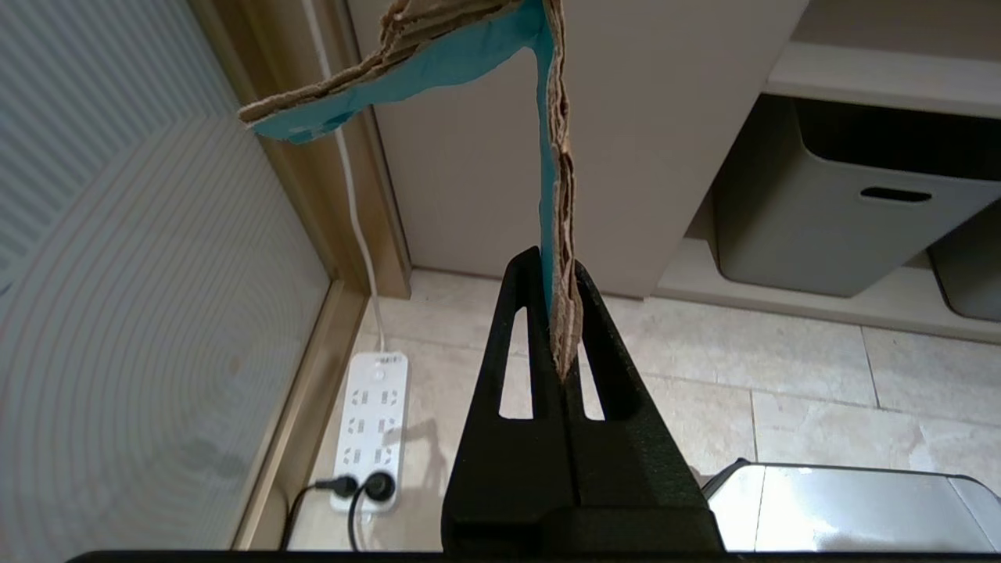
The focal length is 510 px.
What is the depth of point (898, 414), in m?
0.763
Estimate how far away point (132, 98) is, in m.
0.353
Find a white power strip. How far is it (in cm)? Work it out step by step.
Location: (373, 419)
Edges: (364, 512), (375, 352)
Apparent span = sqrt((375 - 364)^2 + (512 - 352)^2) = 160 px
Physical span: about 22.1 cm
Distance = focal length * physical span / apparent span = 510 * 22.1 / 160 = 70.4 cm
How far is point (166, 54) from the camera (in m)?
0.377
